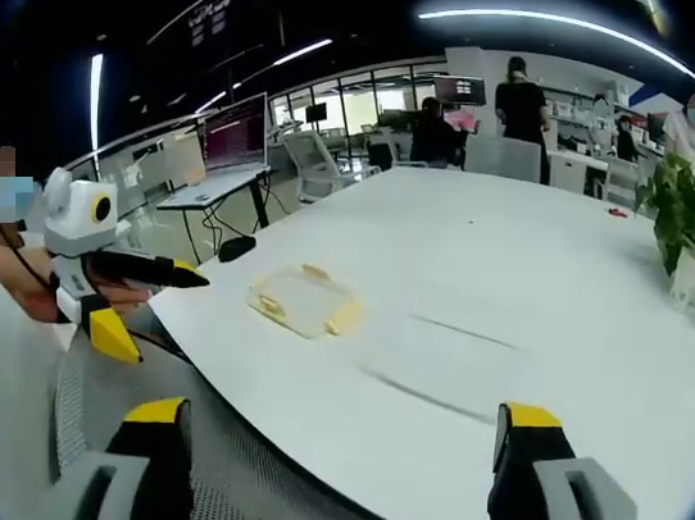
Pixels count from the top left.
What depth would a depth sensor at the camera report for the point at (308, 502)? Reply in plain English.
=> The camera is 16.6cm from the point at (308, 502).
What depth would a depth sensor at the camera report for the point at (321, 369)? Reply in plain English.
=> The camera is 29.4cm from the point at (321, 369).
What depth would a depth sensor at the camera report for the point at (296, 231)? Reply in plain English.
=> The camera is 67.3cm from the point at (296, 231).
